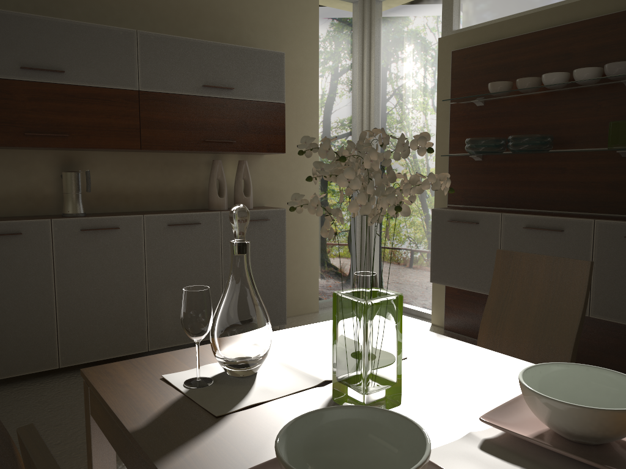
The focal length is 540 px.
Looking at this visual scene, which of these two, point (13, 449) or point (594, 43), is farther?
point (594, 43)

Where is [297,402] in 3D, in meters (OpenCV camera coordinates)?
(-0.03, 0.37, 1.20)

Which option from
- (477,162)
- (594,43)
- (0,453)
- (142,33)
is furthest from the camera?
(477,162)

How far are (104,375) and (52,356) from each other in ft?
7.95

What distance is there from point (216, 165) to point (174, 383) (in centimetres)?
301

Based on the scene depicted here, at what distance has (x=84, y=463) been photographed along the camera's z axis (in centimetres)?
244

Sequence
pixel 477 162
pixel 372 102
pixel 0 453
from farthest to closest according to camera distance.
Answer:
pixel 372 102, pixel 477 162, pixel 0 453

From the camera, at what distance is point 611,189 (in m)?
3.33

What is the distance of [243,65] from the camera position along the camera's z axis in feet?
13.3

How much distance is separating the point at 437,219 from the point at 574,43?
1.46m

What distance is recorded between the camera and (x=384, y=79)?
5131 millimetres

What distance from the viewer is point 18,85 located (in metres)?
3.22

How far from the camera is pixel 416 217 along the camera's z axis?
491 centimetres

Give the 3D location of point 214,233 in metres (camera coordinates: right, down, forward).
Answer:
(-0.73, -0.01, 4.04)

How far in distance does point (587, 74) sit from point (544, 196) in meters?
0.85

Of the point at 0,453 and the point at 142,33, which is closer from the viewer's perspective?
the point at 0,453

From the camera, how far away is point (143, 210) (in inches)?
160

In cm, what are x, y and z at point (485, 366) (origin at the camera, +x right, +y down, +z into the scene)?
(45, 35, 143)

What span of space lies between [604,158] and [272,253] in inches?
95.7

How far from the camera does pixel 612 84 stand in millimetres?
3289

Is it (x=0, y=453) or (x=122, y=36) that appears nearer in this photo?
(x=0, y=453)

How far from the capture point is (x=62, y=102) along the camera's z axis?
132 inches

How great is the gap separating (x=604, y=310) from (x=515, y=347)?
5.03 feet
